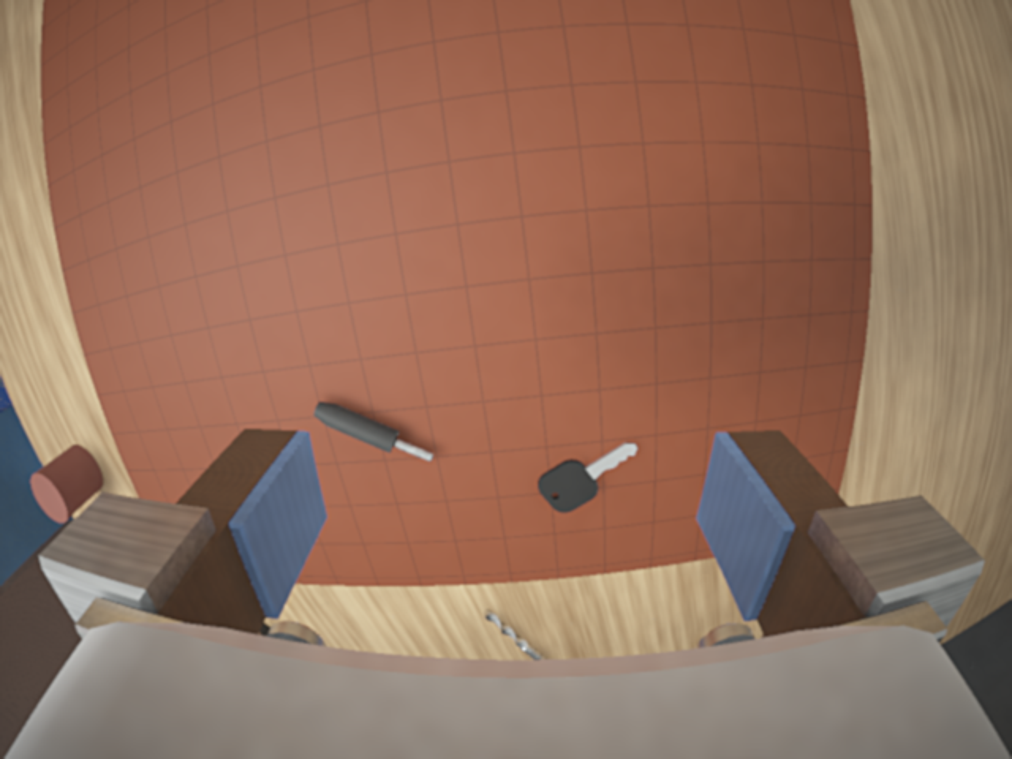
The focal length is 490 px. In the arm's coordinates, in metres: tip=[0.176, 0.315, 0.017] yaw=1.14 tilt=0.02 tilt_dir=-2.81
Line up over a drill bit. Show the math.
Drill bit: pixel (511, 634)
Where the gripper would land: (517, 320)
Error right in the image ~ -0.001 m
Error up in the image ~ -0.181 m
Image right, in the arm's axes = (cos(yaw), sin(yaw)) = (cos(1.14), sin(1.14)) = (0.418, 0.909)
Image up, in the arm's axes = (-sin(yaw), cos(yaw)) = (-0.909, 0.418)
Move = error right * image right + error up * image up = -0.001 * (0.418, 0.909) + (-0.181) * (-0.909, 0.418) = (0.164, -0.077) m
Goal = tip + move = (0.176, 0.315) + (0.164, -0.077) = (0.340, 0.238) m
Length of the move = sqrt(0.164**2 + (-0.077)**2) = 0.181 m
Already lined up (within 0.02 m)? 0.181 >= 0.02, so no
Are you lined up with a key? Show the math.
Key: pixel (577, 479)
Where the gripper would land: (517, 320)
Error right in the image ~ 0.029 m
Error up in the image ~ -0.072 m
Image right, in the arm's axes = (cos(yaw), sin(yaw)) = (cos(1.14), sin(1.14)) = (0.418, 0.909)
Image up, in the arm's axes = (-sin(yaw), cos(yaw)) = (-0.909, 0.418)
Move = error right * image right + error up * image up = 0.029 * (0.418, 0.909) + (-0.072) * (-0.909, 0.418) = (0.078, -0.004) m
Goal = tip + move = (0.176, 0.315) + (0.078, -0.004) = (0.254, 0.311) m
Length of the move = sqrt(0.078**2 + (-0.004)**2) = 0.078 m
Lined up (within 0.02 m)? 0.078 >= 0.02, so no
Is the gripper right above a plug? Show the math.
Plug: pixel (366, 429)
Where the gripper would land: (517, 320)
Error right in the image ~ -0.063 m
Error up in the image ~ -0.044 m
Image right, in the arm's axes = (cos(yaw), sin(yaw)) = (cos(1.14), sin(1.14)) = (0.418, 0.909)
Image up, in the arm's axes = (-sin(yaw), cos(yaw)) = (-0.909, 0.418)
Move = error right * image right + error up * image up = -0.063 * (0.418, 0.909) + (-0.044) * (-0.909, 0.418) = (0.014, -0.076) m
Goal = tip + move = (0.176, 0.315) + (0.014, -0.076) = (0.190, 0.239) m
Length of the move = sqrt(0.014**2 + (-0.076)**2) = 0.077 m
Lined up (within 0.02 m)? 0.077 >= 0.02, so no
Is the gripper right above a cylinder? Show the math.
Cylinder: pixel (67, 483)
Where the gripper would land: (517, 320)
Error right in the image ~ -0.262 m
Error up in the image ~ -0.083 m
Image right, in the arm's axes = (cos(yaw), sin(yaw)) = (cos(1.14), sin(1.14)) = (0.418, 0.909)
Image up, in the arm's axes = (-sin(yaw), cos(yaw)) = (-0.909, 0.418)
Move = error right * image right + error up * image up = -0.262 * (0.418, 0.909) + (-0.083) * (-0.909, 0.418) = (-0.034, -0.273) m
Goal = tip + move = (0.176, 0.315) + (-0.034, -0.273) = (0.142, 0.042) m
Length of the move = sqrt((-0.034)**2 + (-0.273)**2) = 0.275 m
Lined up (within 0.02 m)? 0.275 >= 0.02, so no
